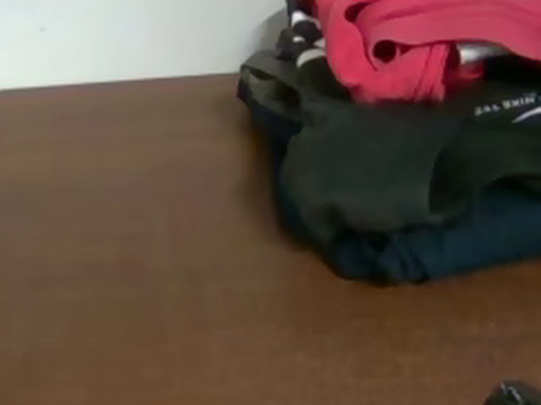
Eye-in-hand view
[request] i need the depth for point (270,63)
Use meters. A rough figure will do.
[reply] 0.50 m
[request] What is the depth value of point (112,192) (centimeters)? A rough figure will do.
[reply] 46 cm
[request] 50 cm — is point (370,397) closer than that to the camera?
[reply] yes
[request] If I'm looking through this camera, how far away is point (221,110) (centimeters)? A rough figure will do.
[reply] 56 cm
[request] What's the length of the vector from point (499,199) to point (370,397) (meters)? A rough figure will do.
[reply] 0.12 m
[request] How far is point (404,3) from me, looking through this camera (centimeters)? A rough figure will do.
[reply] 42 cm
